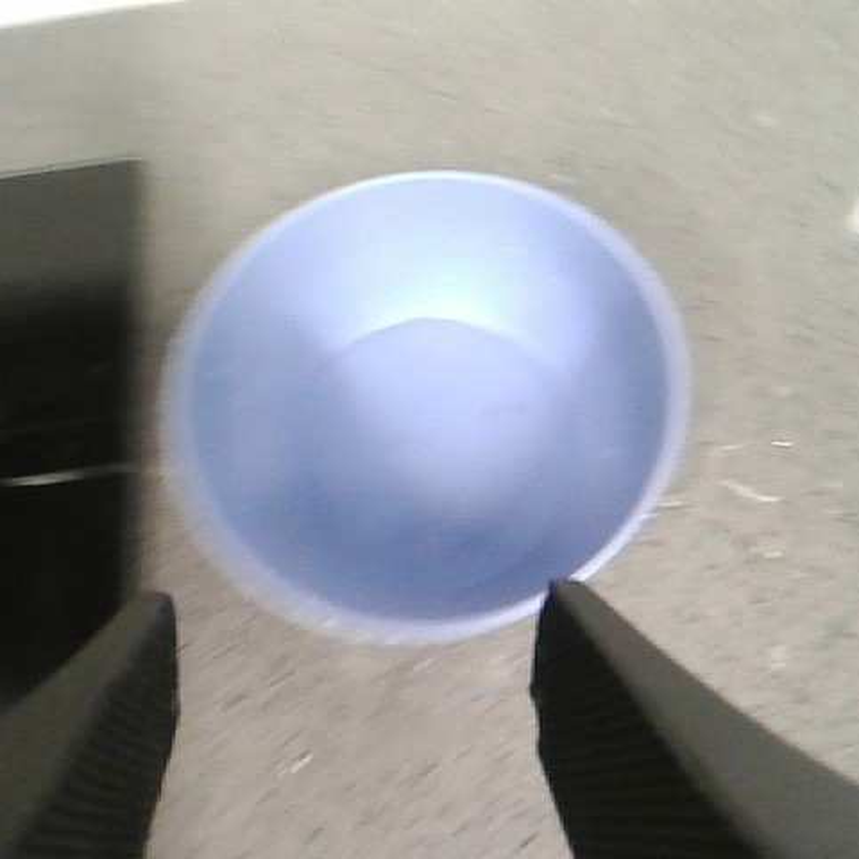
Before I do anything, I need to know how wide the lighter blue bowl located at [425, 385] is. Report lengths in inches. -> Just about 5.9 in.
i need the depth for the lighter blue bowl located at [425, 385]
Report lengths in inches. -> 12.8 in.
